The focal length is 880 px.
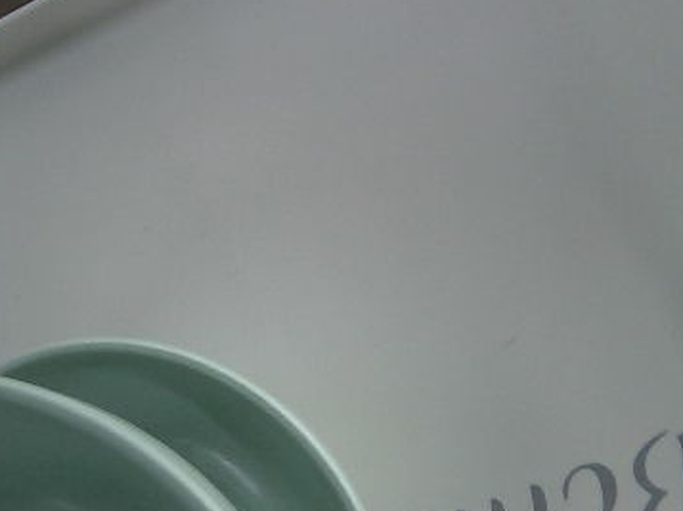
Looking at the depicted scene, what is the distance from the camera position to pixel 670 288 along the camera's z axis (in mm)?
238

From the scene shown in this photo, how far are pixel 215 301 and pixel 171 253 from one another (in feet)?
0.065

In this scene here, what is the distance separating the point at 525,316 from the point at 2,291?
0.157m

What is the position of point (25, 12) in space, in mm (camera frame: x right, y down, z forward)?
(-98, -76, 268)

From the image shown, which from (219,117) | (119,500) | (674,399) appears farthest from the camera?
(219,117)

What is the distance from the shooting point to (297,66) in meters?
0.258

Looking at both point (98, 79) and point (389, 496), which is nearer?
point (389, 496)

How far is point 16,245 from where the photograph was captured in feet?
0.881

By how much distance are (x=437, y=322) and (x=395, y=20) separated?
8.6 cm

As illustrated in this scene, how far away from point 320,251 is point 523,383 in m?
0.066

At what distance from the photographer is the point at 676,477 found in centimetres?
23.5

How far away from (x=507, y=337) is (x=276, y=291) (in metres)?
0.065

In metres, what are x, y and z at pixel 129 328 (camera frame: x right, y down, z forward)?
(-0.064, 0.022, 0.261)

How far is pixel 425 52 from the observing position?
0.252m

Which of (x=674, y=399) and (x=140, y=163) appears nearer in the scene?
(x=674, y=399)

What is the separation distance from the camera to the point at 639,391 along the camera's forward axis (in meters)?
0.238

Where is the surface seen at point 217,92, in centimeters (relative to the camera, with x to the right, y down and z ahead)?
(-3.7, -4.8, 26.1)

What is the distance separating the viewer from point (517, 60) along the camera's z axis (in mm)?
248

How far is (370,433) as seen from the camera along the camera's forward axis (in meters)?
0.247

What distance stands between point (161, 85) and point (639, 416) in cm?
16.3

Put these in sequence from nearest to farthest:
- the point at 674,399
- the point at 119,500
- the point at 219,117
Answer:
the point at 119,500, the point at 674,399, the point at 219,117

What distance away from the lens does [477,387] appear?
244mm

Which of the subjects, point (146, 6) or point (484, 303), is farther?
point (146, 6)
